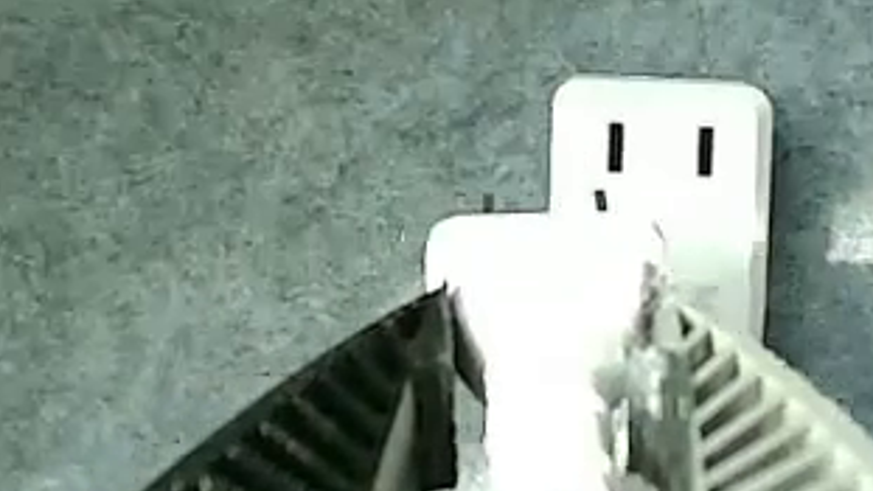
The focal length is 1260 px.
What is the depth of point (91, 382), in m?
0.201
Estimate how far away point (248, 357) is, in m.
0.198
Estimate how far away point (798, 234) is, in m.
0.189
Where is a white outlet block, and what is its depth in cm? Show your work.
Pixel: (666, 152)
Endpoints: (550, 199), (769, 210)
Span in the image = √((769 - 550)² + (210 - 199)²) = 219 px
Real span ≈ 2.9 cm
Depth = focal length × real span / span in the image = 1260 × 2.9 / 219 = 16.7 cm
